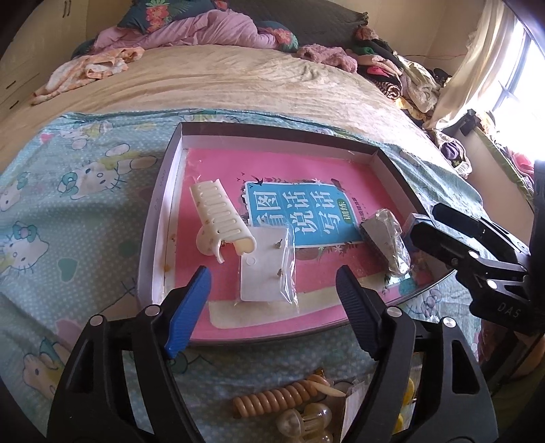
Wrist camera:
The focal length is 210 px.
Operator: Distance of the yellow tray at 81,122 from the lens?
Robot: can't see any yellow tray
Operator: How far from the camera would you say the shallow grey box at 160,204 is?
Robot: 6.1 in
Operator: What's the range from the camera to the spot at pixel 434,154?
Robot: 20.8 in
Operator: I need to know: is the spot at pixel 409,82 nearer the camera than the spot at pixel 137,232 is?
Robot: no
